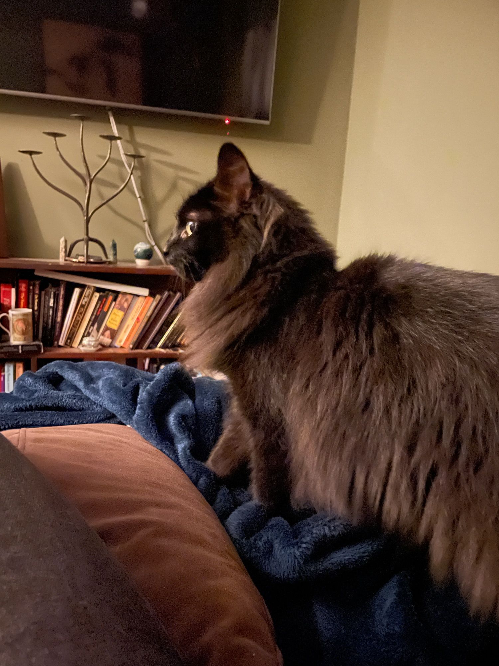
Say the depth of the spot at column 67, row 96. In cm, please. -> 189
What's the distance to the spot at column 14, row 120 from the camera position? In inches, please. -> 76
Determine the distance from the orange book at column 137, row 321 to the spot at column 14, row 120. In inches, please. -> 31
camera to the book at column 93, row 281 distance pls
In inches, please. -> 74
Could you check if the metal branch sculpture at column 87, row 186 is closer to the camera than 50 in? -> Nope
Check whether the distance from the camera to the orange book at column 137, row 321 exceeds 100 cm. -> Yep
